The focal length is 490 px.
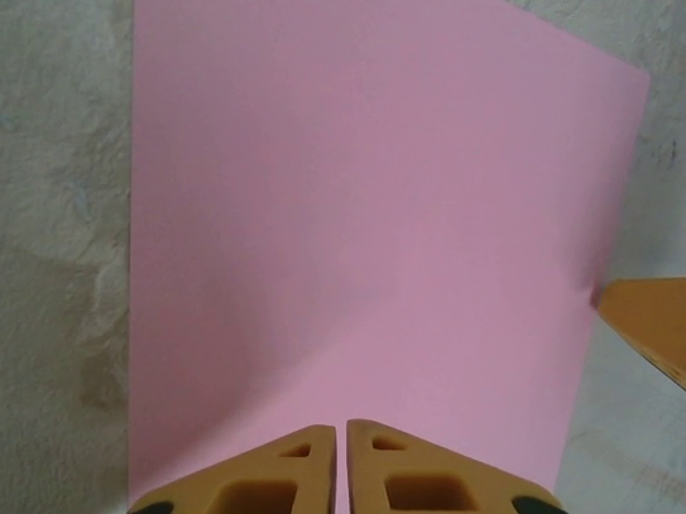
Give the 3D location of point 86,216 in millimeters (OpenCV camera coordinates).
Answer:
(-38, -6, 72)

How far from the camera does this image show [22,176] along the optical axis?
66 millimetres

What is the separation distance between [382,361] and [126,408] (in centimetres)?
6.3

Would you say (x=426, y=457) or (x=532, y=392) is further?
(x=532, y=392)

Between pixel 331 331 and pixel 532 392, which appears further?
pixel 532 392

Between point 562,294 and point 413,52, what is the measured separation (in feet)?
0.394

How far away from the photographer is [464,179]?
5.14 inches

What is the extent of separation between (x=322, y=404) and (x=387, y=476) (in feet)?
0.152

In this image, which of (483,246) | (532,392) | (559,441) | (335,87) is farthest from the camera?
(559,441)

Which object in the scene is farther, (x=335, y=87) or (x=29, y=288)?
(x=335, y=87)

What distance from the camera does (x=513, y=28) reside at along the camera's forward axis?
0.129m

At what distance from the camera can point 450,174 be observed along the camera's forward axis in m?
0.126

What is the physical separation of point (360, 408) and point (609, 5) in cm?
14.9

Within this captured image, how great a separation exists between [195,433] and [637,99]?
0.196m

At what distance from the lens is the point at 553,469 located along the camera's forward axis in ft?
0.745

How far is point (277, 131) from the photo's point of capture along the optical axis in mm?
90

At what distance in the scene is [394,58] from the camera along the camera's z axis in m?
0.105

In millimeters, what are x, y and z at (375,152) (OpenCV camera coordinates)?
(7, -23, 107)

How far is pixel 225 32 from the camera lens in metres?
0.080

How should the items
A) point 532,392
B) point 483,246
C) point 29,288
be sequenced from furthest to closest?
point 532,392 > point 483,246 > point 29,288

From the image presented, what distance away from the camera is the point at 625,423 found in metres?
0.289

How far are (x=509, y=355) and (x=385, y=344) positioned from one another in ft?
0.218

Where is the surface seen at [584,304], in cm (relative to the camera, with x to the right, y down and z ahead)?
(9.9, 2.0, 20.4)
